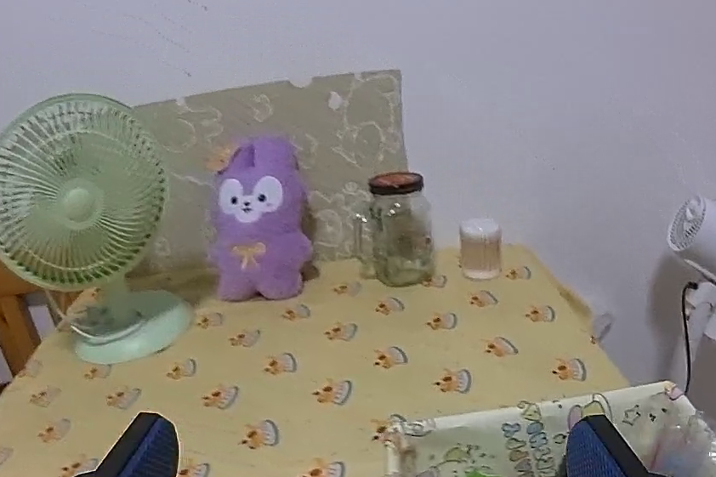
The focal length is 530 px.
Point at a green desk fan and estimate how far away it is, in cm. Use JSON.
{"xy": [75, 179], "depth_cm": 45.8}
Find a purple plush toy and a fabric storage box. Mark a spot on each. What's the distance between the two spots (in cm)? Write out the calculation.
Purple plush toy: pixel (258, 252), depth ≈ 67.3 cm
Fabric storage box: pixel (429, 456), depth ≈ 30.5 cm
Difference across the image ≈ 22.9 cm
Depth difference = 67.3 − 30.5 = 36.8 cm
Total distance = √(difference across the image² + depth difference²) = √(22.9² + 36.8²) = 43.3 cm
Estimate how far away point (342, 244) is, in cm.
79.5
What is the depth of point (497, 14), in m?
0.663
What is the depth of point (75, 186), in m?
0.458
